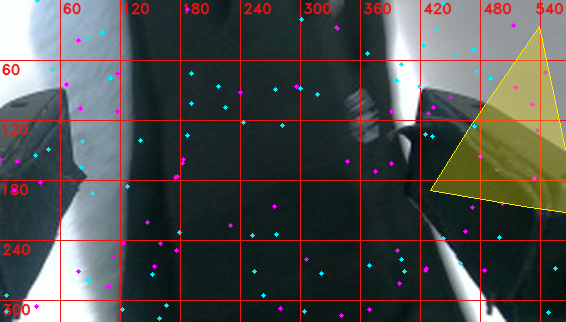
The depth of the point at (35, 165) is 8.4 cm.
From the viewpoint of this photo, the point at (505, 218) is 8.6 cm away.
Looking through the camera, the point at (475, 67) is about 24.0 cm away.
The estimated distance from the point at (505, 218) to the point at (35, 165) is 8.0 cm.
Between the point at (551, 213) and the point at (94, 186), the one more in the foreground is the point at (551, 213).
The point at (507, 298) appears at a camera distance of 8.7 cm.
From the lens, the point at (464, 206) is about 9.7 cm away.
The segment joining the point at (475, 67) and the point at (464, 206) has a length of 16.2 cm.
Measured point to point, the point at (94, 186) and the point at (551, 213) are 15.0 cm apart.
